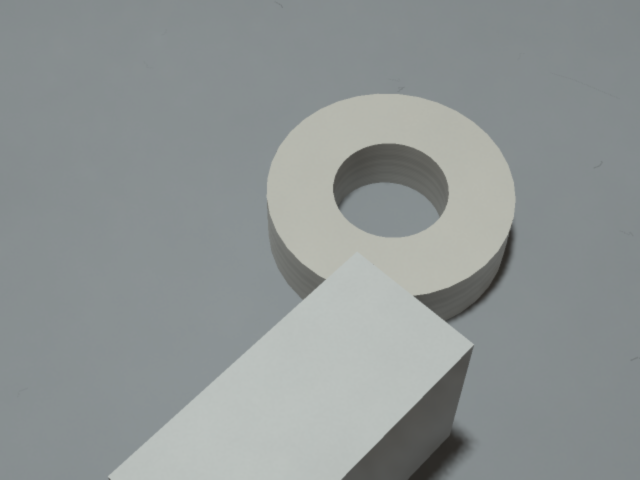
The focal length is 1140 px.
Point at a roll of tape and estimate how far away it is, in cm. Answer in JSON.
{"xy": [404, 157], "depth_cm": 32.8}
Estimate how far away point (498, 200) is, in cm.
31.3
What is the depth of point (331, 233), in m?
0.306
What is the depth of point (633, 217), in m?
0.334
